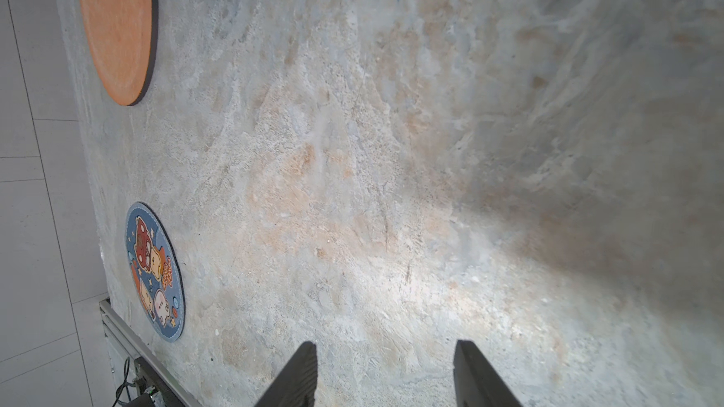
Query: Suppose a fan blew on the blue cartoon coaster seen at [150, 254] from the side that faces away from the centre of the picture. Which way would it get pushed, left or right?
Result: right
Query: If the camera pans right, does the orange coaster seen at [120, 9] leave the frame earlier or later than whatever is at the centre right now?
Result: earlier
